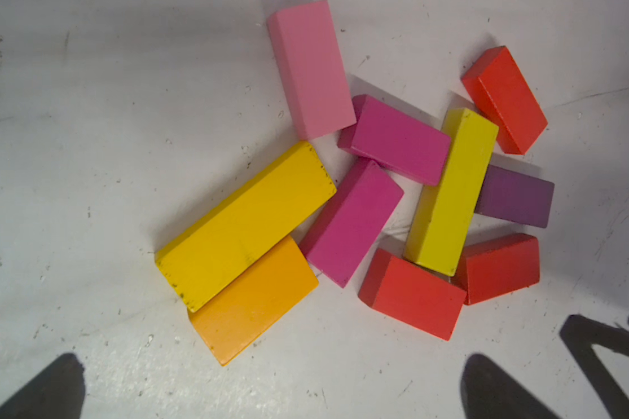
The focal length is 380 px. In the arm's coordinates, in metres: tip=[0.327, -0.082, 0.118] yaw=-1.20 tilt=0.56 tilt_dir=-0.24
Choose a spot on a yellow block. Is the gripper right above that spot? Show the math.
Yellow block: at (223, 243)
Where the gripper would land: (215, 274)
Gap right in the picture ≈ 0.004 m
Gap up in the picture ≈ 0.013 m
Picture right, in the arm's axes = (cos(yaw), sin(yaw)) = (cos(-1.20), sin(-1.20)) = (0.362, -0.932)
Picture up, in the arm's axes = (-sin(yaw), cos(yaw)) = (0.932, 0.362)
Move = gap right · picture right + gap up · picture up = 0.004 · (0.362, -0.932) + 0.013 · (0.932, 0.362) = (0.014, 0.001) m
Target = tip + move = (0.327, -0.082) + (0.014, 0.001) = (0.341, -0.081) m
Length of the move = √(0.014² + 0.001²) = 0.014 m
Lined up (within 0.02 m)? 0.014 < 0.02, so yes
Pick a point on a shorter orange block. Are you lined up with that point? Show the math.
Shorter orange block: at (231, 321)
Where the gripper would land: (215, 274)
Gap right in the picture ≈ 0.007 m
Gap up in the picture ≈ -0.022 m
Picture right, in the arm's axes = (cos(yaw), sin(yaw)) = (cos(-1.20), sin(-1.20)) = (0.362, -0.932)
Picture up, in the arm's axes = (-sin(yaw), cos(yaw)) = (0.932, 0.362)
Move = gap right · picture right + gap up · picture up = 0.007 · (0.362, -0.932) + (-0.022) · (0.932, 0.362) = (-0.018, -0.014) m
Target = tip + move = (0.327, -0.082) + (-0.018, -0.014) = (0.309, -0.096) m
Length of the move = √((-0.018)² + (-0.014)²) = 0.023 m
Lined up (within 0.02 m)? 0.023 ≥ 0.02, so no
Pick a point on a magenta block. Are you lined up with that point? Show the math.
Magenta block: at (347, 227)
Where the gripper would land: (215, 274)
Gap right in the picture ≈ 0.069 m
Gap up in the picture ≈ 0.016 m
Picture right, in the arm's axes = (cos(yaw), sin(yaw)) = (cos(-1.20), sin(-1.20)) = (0.362, -0.932)
Picture up, in the arm's axes = (-sin(yaw), cos(yaw)) = (0.932, 0.362)
Move = gap right · picture right + gap up · picture up = 0.069 · (0.362, -0.932) + 0.016 · (0.932, 0.362) = (0.040, -0.059) m
Target = tip + move = (0.327, -0.082) + (0.040, -0.059) = (0.367, -0.141) m
Length of the move = √(0.040² + (-0.059)²) = 0.071 m
Lined up (within 0.02 m)? 0.071 ≥ 0.02, so no
